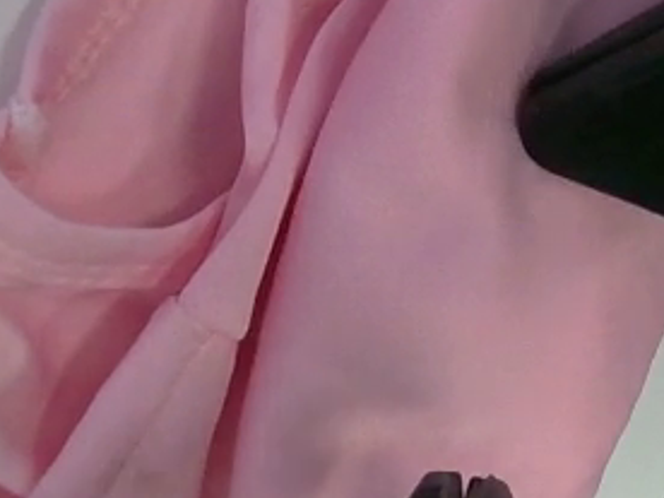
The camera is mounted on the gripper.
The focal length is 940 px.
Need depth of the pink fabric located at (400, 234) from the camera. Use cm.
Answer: 15.6 centimetres.
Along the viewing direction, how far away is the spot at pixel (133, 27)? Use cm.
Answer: 15.5 centimetres.
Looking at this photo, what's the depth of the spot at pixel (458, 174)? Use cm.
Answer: 15.4 centimetres.
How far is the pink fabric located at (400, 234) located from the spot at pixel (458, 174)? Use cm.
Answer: 1.3 centimetres.
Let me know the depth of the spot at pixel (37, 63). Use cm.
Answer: 14.9 centimetres.
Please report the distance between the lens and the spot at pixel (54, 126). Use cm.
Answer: 15.2 centimetres.
